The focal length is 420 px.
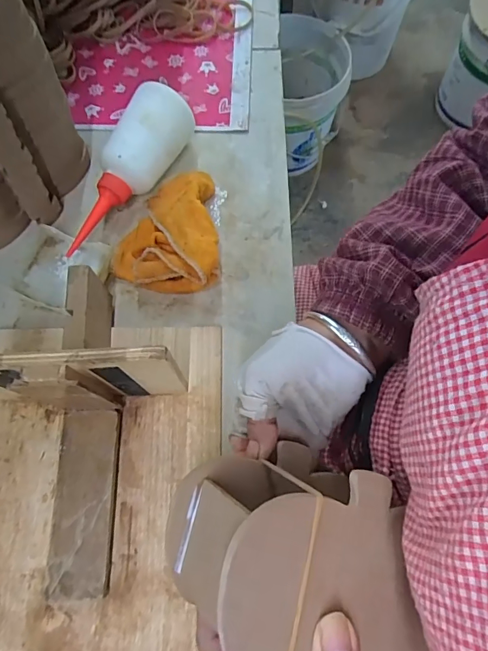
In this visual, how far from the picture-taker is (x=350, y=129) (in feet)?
4.065

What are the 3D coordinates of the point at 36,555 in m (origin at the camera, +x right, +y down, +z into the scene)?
(-0.151, 0.167, 0.306)

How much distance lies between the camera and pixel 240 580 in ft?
0.583

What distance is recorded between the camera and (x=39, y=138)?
35.9cm

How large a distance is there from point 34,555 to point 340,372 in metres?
0.256

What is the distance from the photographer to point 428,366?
6.50 inches

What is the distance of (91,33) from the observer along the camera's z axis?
1.541 ft

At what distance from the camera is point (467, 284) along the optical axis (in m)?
0.153

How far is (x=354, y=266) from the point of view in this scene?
25.7 centimetres

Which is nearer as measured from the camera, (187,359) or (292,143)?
(187,359)

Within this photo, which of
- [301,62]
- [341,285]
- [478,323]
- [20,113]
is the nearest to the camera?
[478,323]

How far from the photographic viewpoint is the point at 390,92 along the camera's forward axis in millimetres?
1312

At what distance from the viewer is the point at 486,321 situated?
144 millimetres

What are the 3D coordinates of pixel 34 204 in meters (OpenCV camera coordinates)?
(-0.191, -0.111, 0.385)

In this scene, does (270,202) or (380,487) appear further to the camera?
(270,202)

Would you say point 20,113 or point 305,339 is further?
point 20,113

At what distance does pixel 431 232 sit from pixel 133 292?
253mm

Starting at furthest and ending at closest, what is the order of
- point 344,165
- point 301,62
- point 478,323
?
point 344,165 > point 301,62 > point 478,323

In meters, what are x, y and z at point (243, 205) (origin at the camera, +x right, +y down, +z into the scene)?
(-0.001, -0.118, 0.414)

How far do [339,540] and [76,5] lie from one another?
568 millimetres

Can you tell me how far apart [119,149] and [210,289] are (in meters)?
0.146

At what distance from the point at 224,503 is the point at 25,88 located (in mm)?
332

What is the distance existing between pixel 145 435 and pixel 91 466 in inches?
1.76
